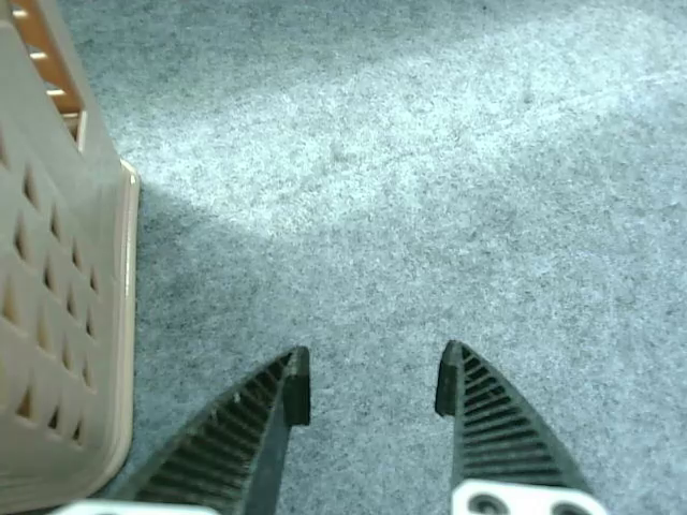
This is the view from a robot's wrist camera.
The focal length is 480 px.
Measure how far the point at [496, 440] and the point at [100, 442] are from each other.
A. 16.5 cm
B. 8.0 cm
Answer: A. 16.5 cm
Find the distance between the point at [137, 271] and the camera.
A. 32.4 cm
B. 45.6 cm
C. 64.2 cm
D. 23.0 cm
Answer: D. 23.0 cm
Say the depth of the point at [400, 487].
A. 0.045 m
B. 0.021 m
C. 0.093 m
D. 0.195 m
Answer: D. 0.195 m
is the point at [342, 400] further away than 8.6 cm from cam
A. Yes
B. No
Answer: A. Yes
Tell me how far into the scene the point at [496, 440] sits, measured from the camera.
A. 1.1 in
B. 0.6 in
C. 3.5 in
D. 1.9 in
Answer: C. 3.5 in
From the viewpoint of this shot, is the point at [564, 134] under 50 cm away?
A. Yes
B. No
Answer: A. Yes
